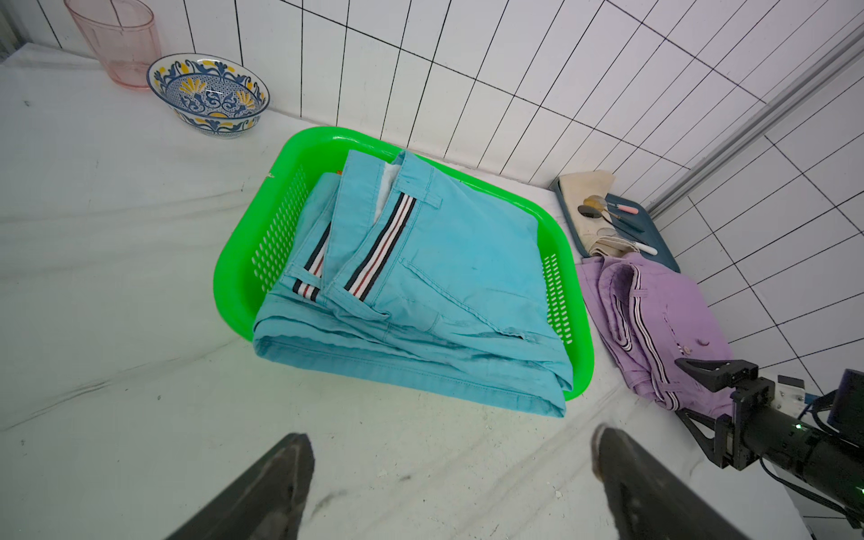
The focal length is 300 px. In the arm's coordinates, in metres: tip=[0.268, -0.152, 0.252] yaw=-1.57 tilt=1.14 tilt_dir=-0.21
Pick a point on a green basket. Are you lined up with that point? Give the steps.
Green basket: pixel (253, 257)
Where the gripper would land, going straight down: (328, 481)
Offset right in the picture: about -0.099 m
Offset up in the picture: about 0.134 m
Picture right, in the arm's axes = (cos(yaw), sin(yaw)) = (cos(-1.57), sin(-1.57)) = (0.001, -1.000)
Picture up, in the arm's axes = (-sin(yaw), cos(yaw)) = (1.000, 0.001)
Move = offset right * picture right + offset up * picture up = -0.099 * (0.001, -1.000) + 0.134 * (1.000, 0.001) = (0.134, 0.099) m
Goal = tip + move = (0.268, -0.152) + (0.134, 0.099) = (0.402, -0.053) m
Distance to move = sqrt(0.134^2 + 0.099^2) = 0.167 m
Lined up (within 0.02 m)? 0.167 >= 0.02, so no
